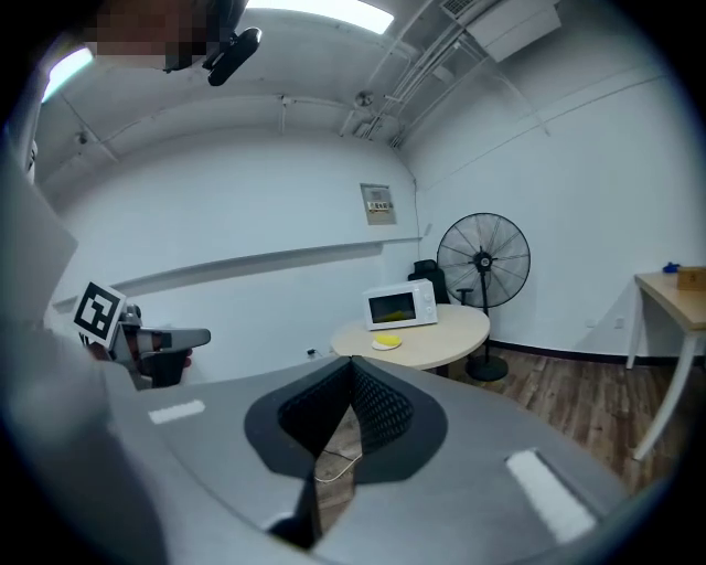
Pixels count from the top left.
the depth at the corn cob @ (388, 341)?
0.8 metres

the depth at the pedestal fan @ (484, 264)?
1.2 metres

the depth at the spot at (245, 166)?
1.4 metres

the depth at the microwave @ (403, 306)?
1.0 metres

the depth at the spot at (436, 223)?
2.0 metres

the depth at the spot at (275, 227)?
1.5 metres

